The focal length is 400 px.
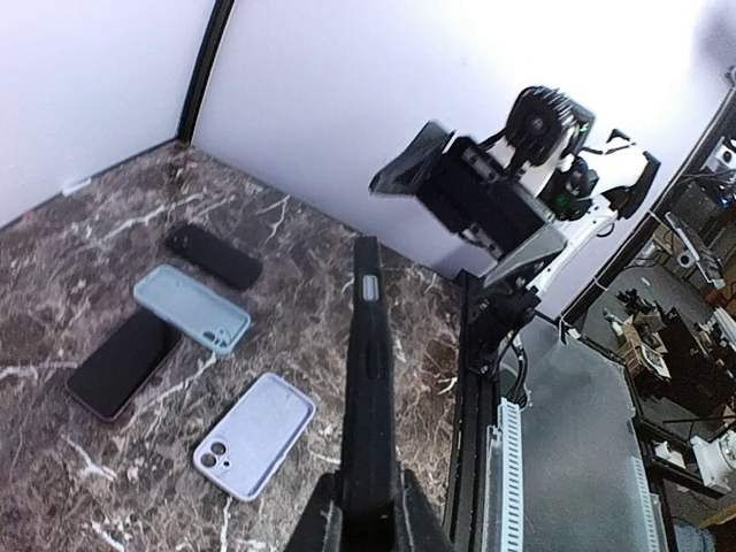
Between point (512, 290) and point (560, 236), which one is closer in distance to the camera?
point (560, 236)

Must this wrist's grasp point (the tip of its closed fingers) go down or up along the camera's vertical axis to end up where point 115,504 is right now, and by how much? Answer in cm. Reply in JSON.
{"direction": "down", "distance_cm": 15.2}

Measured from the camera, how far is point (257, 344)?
0.487 metres

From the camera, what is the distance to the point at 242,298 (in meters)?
0.535

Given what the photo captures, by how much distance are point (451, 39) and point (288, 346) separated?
23.87 inches

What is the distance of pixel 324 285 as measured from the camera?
63.3 cm

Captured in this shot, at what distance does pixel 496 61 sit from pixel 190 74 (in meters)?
0.638

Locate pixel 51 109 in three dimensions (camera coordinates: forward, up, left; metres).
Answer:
(0.426, 0.250, 0.458)

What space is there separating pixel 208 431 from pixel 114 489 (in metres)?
0.120

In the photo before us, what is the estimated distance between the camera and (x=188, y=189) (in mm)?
664

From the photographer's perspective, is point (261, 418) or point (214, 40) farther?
point (214, 40)

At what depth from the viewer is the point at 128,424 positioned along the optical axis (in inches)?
13.09

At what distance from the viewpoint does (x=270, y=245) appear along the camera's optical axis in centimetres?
64.9

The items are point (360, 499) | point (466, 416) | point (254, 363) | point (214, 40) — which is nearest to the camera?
point (360, 499)

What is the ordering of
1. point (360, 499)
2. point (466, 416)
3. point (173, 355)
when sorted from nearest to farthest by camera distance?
point (360, 499) < point (173, 355) < point (466, 416)

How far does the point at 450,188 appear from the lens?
30.6cm

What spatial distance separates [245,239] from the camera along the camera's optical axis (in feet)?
2.075

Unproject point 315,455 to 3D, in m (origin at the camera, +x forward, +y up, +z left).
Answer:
(0.405, -0.198, 0.048)

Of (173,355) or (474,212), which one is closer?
(474,212)

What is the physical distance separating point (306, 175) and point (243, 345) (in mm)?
482

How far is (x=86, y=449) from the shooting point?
292 mm

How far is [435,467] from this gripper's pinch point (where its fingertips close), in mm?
419

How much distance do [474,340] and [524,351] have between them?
0.439ft

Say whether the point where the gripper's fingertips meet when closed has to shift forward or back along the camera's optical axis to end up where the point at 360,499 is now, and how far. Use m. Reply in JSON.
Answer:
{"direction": "back", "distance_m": 0.019}

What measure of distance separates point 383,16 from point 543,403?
77.7 centimetres

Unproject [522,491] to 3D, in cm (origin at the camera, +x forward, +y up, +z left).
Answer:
(47.1, -30.4, -23.3)

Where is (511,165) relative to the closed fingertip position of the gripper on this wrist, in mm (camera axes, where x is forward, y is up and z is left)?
(179, 137, -111)
